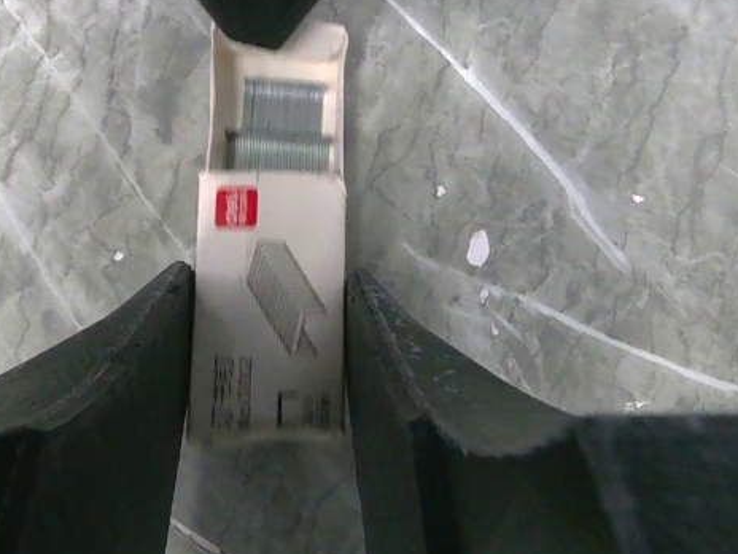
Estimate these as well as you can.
The box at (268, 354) is at a depth of 5.2 in.
